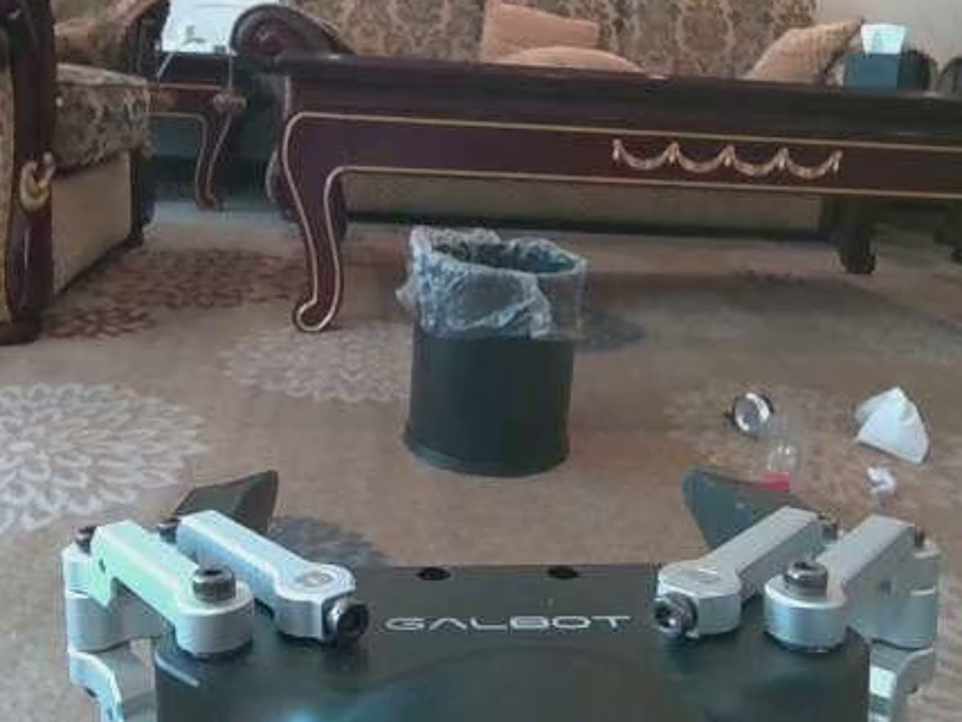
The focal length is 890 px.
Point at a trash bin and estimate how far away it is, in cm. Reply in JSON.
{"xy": [491, 302], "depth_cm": 107.6}
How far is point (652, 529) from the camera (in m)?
1.017
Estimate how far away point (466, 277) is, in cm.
107.8
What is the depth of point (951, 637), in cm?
83.6
